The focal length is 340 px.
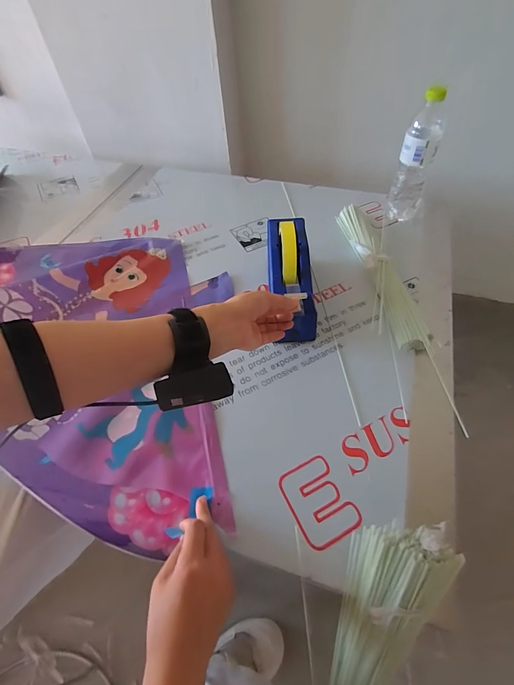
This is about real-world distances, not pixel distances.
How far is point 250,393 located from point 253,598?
1.738ft

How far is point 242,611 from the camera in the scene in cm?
70.9

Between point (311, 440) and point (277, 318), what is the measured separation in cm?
17.3

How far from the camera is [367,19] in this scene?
662mm

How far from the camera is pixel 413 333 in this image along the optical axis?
1.686ft

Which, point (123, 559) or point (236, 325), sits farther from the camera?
point (123, 559)

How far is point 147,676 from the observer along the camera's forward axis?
0.899 feet

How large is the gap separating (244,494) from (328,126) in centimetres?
95.9

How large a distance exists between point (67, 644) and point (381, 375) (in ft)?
2.704

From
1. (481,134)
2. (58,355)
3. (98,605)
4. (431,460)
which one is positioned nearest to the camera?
(58,355)

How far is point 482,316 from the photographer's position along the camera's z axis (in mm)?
1119

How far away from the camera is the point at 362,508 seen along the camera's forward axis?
390 mm

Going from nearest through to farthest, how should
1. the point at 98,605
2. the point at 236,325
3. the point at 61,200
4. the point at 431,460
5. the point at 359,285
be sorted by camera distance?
the point at 236,325
the point at 431,460
the point at 359,285
the point at 98,605
the point at 61,200

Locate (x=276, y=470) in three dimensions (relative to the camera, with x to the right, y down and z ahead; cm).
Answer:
(2.4, 16.3, 42.4)

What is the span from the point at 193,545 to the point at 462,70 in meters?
1.122

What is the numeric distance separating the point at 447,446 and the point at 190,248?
0.572 m

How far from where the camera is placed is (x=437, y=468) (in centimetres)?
41.2

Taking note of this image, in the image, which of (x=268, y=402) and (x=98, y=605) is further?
(x=98, y=605)

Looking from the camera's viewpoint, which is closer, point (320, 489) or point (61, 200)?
point (320, 489)

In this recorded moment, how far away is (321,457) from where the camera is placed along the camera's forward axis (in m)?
0.429

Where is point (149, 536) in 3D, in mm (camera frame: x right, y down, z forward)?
(-124, 225, 389)

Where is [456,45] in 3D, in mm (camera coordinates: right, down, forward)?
(444, -660, 752)

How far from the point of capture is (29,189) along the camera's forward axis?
92.1cm
